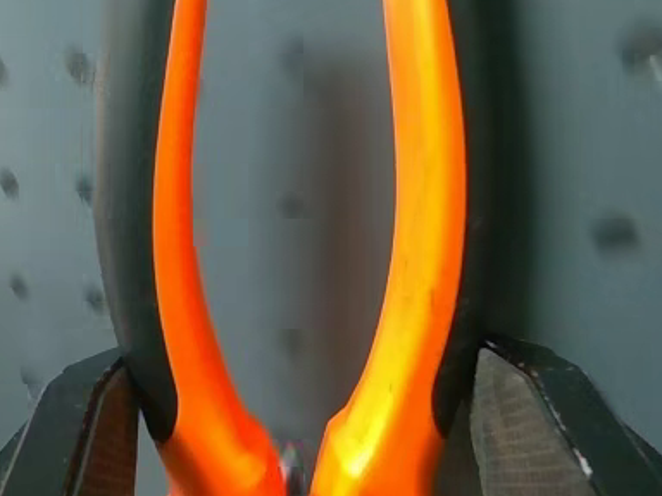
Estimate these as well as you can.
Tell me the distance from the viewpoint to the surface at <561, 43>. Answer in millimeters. Roughly 94 mm from the viewpoint.
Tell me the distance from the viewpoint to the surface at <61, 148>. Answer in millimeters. Roughly 130 mm from the viewpoint.
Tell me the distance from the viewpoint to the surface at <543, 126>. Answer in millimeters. Roughly 96 mm from the viewpoint.
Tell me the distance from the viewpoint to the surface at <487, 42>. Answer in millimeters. Roughly 95 mm from the viewpoint.
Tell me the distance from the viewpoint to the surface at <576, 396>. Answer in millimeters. Roughly 80 mm from the viewpoint.
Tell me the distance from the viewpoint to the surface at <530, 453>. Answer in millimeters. Roughly 80 mm from the viewpoint.
